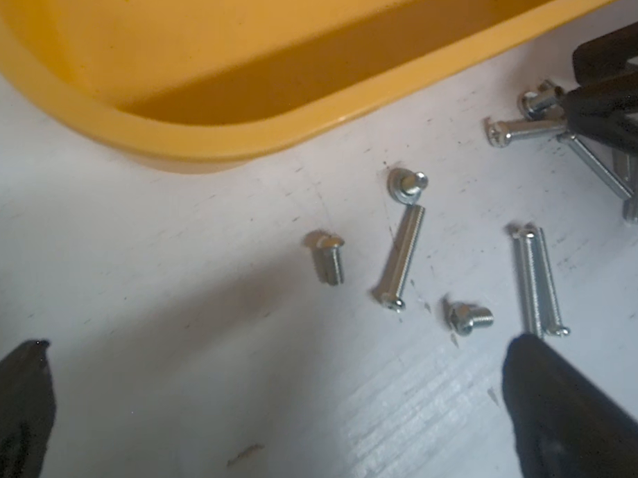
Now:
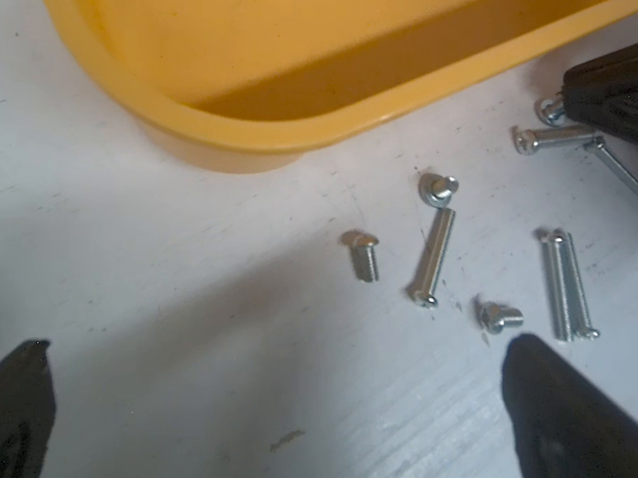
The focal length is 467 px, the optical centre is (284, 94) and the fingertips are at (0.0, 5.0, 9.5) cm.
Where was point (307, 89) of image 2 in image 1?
[271, 82]
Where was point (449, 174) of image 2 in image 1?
[418, 170]
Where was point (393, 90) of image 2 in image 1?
[361, 84]
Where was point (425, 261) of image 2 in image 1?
[393, 261]
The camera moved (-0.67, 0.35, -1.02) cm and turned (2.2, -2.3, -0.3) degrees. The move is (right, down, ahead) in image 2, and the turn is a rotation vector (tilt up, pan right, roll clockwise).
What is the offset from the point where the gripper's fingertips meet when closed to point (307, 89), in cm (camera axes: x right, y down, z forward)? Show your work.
Same point in image 1: (271, 82)
Lens distortion: small
Corrected for the turn = (271, 82) rotated by (-2.2, 2.3, 0.3) degrees = (290, 100)
Parallax in x = 290 − 307 = -17 px
Pixels from centre = 290 − 284 = 6 px
Depth = (focal length × move right − pixels from centre × move ahead) ÷ parallax = (467 × (-0.67) − 6 × (-1.02)) ÷ (-17) = (-312.89 − (-6.12)) ÷ (-17) = -306.77 ÷ (-17) = 18.0 cm
Right of the camera = (x − centre x) × depth ÷ focal length = (307 − 284) × 18.0 ÷ 467 = 0.9 cm
Down from the camera = (y − centre y) × depth ÷ focal length = (89 − 94) × 18.0 ÷ 467 = -0.2 cm
From the fingertips = (right, down, depth) − fingertips = (0.9, -0.2, 18.0) − (0.0, 5.0, 9.5) = (0.9, -5.2, 8.5) cm
If I closed now, would that point be between the fingertips? no
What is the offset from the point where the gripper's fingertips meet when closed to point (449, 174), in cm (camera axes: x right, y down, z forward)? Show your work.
Same point in image 1: (418, 170)
Lens distortion: small
Corrected for the turn = (418, 170) rotated by (-2.2, 2.3, 0.3) degrees = (439, 190)
Parallax in y = 190 − 174 = 16 px
Pixels from centre = 190 − 94 = 96 px
Depth = (focal length × move down − pixels from centre × move ahead) ÷ parallax = (467 × 0.35 − 96 × (-1.02)) ÷ 16 = (163.45 − (-97.92)) ÷ 16 = 261.37 ÷ 16 = 16.3 cm
Right of the camera ≈ 5.8 cm
Down from the camera ≈ 2.6 cm
From the fingertips = (right, down, depth) − fingertips = (5.8, 2.6, 16.3) − (0.0, 5.0, 9.5) = (5.8, -2.4, 6.8) cm
If I closed now, would that point be between the fingertips? no
